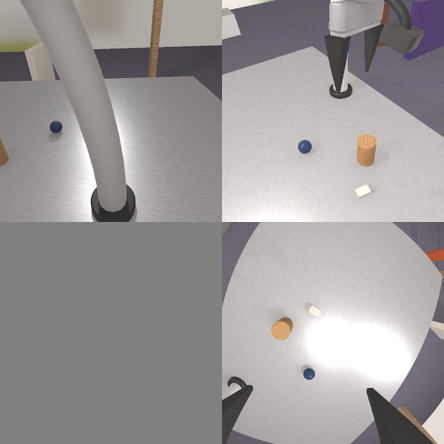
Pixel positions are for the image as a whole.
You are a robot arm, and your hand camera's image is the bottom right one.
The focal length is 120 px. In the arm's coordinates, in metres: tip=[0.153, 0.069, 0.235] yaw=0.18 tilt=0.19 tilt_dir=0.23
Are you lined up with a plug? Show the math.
Plug: pixel (313, 310)
Where the gripper would land: (304, 325)
Error right in the picture ≈ 0.030 m
Error up in the picture ≈ 0.045 m
Picture right, in the arm's axes = (cos(yaw), sin(yaw)) = (cos(0.18), sin(0.18)) = (0.984, 0.179)
Picture up, in the arm's axes = (-sin(yaw), cos(yaw)) = (-0.179, 0.984)
Move = error right × picture right + error up × picture up = 0.030 × (0.984, 0.179) + 0.045 × (-0.179, 0.984) = (0.021, 0.050) m
Goal = tip + move = (0.153, 0.069) + (0.021, 0.050) = (0.174, 0.119) m
Length of the move = √(0.021² + 0.050²) = 0.054 m
Lined up (within 0.02 m)? 0.054 ≥ 0.02, so no
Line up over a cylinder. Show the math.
Cylinder: pixel (282, 328)
Where the gripper would land: (304, 325)
Error right in the picture ≈ -0.054 m
Error up in the picture ≈ 0.012 m (as if seen from straight overhead; perspective puts the point's pixel below the landing spot)
Picture right, in the arm's axes = (cos(yaw), sin(yaw)) = (cos(0.18), sin(0.18)) = (0.984, 0.179)
Picture up, in the arm's axes = (-sin(yaw), cos(yaw)) = (-0.179, 0.984)
Move = error right × picture right + error up × picture up = -0.054 × (0.984, 0.179) + 0.012 × (-0.179, 0.984) = (-0.055, 0.002) m
Goal = tip + move = (0.153, 0.069) + (-0.055, 0.002) = (0.098, 0.071) m
Length of the move = √((-0.055)² + 0.002²) = 0.055 m
Lined up before moving (within 0.02 m)? 0.055 ≥ 0.02, so no
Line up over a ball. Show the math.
Ball: pixel (309, 374)
Where the gripper would land: (304, 325)
Error right in the picture ≈ 0.000 m
Error up in the picture ≈ -0.148 m
Picture right, in the arm's axes = (cos(yaw), sin(yaw)) = (cos(0.18), sin(0.18)) = (0.984, 0.179)
Picture up, in the arm's axes = (-sin(yaw), cos(yaw)) = (-0.179, 0.984)
Move = error right × picture right + error up × picture up = 0.000 × (0.984, 0.179) + (-0.148) × (-0.179, 0.984) = (0.026, -0.146) m
Goal = tip + move = (0.153, 0.069) + (0.026, -0.146) = (0.179, -0.077) m
Length of the move = √(0.026² + (-0.146)²) = 0.148 m
Lined up before moving (within 0.02 m)? 0.148 ≥ 0.02, so no
